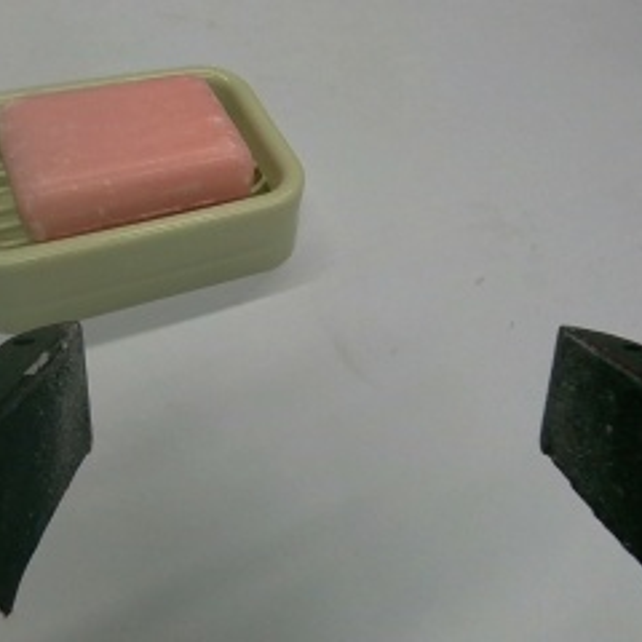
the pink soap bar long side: 7.4 centimetres.
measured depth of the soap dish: 18.3 centimetres.
